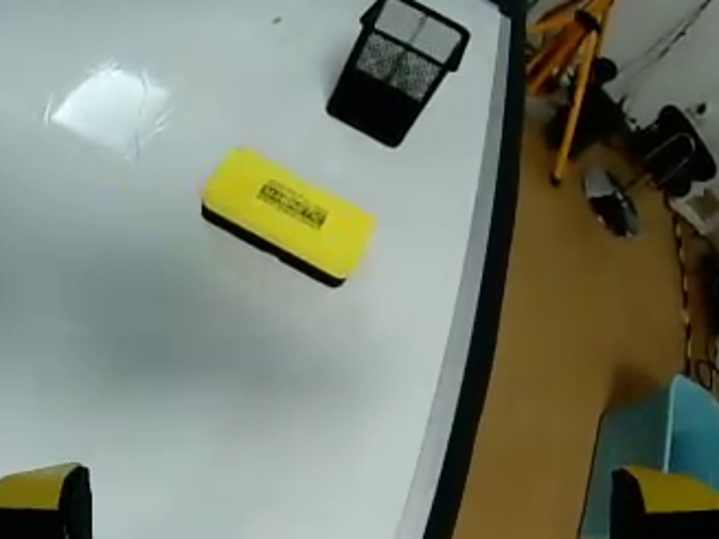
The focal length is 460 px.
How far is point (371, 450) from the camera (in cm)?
26.8
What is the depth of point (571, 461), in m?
1.214
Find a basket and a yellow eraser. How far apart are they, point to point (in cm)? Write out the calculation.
Basket: at (406, 51), depth ≈ 30.1 cm
Yellow eraser: at (259, 200), depth ≈ 29.0 cm
Gap in the image plane ≈ 14.9 cm
Depth gap = 30.1 - 29.0 = 1.1 cm
Straight-line distance = sqrt(gap in the image plane^2 + depth gap^2) = sqrt(14.9^2 + 1.1^2) = 14.9 cm
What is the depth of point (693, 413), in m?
1.127
